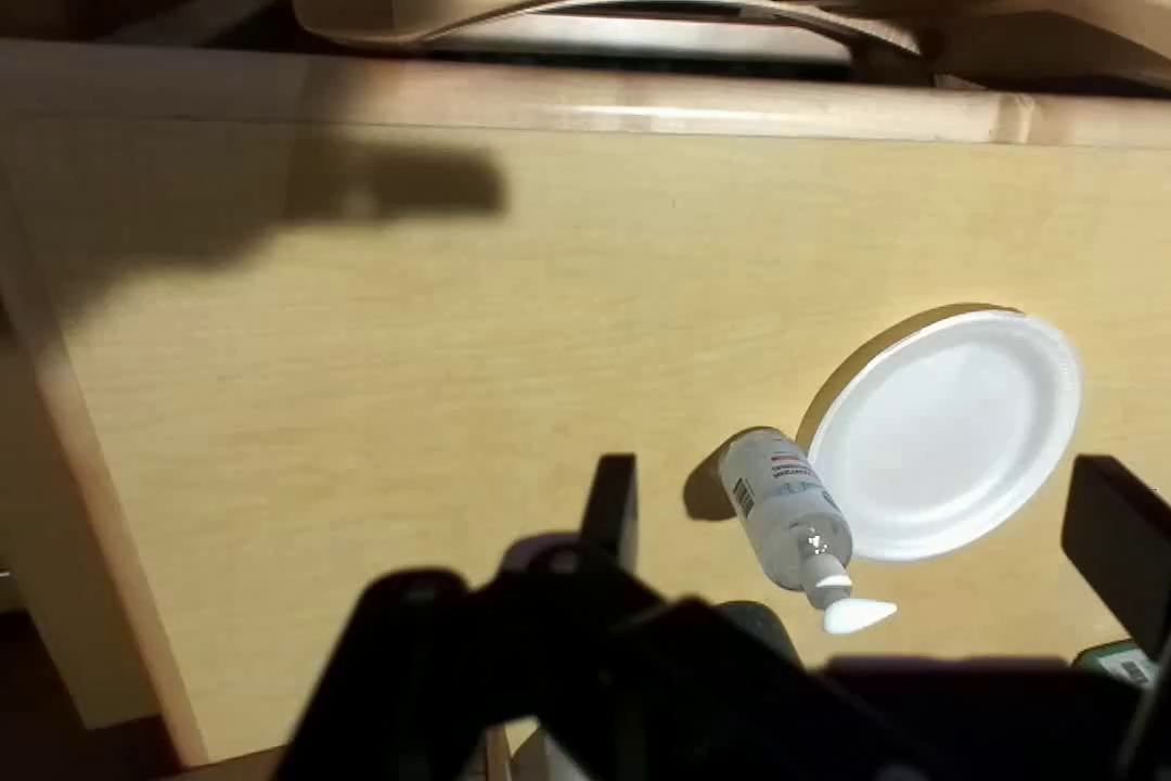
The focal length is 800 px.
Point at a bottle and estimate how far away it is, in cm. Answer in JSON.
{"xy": [777, 495], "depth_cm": 48.2}
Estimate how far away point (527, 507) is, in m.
0.523
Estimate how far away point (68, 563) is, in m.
0.492
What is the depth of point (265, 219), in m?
0.388
